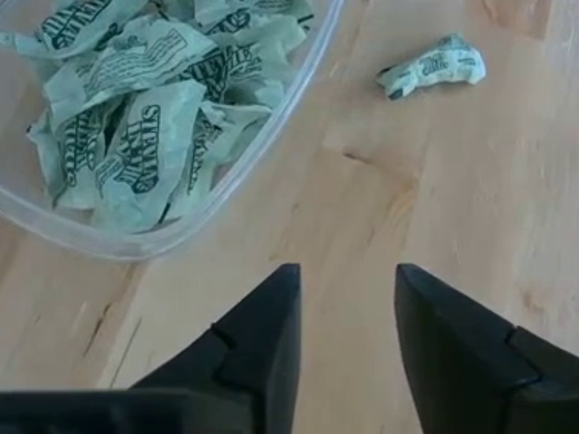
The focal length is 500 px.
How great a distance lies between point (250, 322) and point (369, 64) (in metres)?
0.17

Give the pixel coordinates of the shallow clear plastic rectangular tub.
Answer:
[23,209]

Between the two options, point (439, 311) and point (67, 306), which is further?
point (67, 306)

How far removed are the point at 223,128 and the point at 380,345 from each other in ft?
0.31

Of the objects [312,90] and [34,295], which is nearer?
[34,295]

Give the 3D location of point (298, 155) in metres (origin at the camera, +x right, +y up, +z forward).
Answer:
(0.004, 0.025, 0.204)

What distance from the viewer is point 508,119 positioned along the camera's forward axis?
0.22 metres

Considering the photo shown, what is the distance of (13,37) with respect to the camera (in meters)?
0.17

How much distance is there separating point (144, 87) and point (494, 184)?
0.470 feet

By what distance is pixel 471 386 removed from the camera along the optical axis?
0.07m

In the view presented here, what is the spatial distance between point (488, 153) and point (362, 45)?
0.07 meters

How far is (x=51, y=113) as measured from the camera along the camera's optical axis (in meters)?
0.17

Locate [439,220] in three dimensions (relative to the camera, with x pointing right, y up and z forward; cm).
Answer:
(6.0, -0.1, 20.1)

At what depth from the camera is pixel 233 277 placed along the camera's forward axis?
7.34 inches

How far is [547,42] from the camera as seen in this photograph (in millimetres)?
235

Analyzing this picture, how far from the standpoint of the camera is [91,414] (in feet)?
0.12

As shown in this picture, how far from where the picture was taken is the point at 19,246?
7.23 inches

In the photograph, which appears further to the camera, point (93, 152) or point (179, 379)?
point (93, 152)
